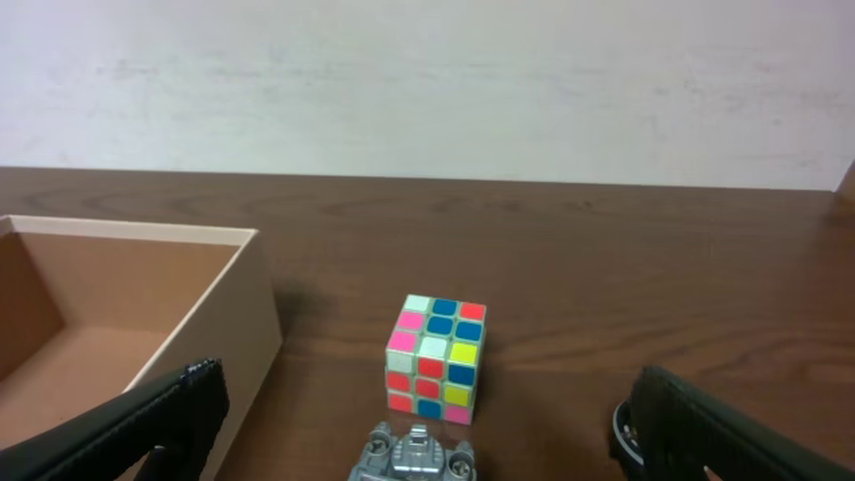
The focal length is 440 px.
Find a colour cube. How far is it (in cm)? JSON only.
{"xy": [434, 348], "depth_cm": 25.9}
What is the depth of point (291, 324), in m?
0.357
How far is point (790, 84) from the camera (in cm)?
53.0
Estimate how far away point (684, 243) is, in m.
0.474
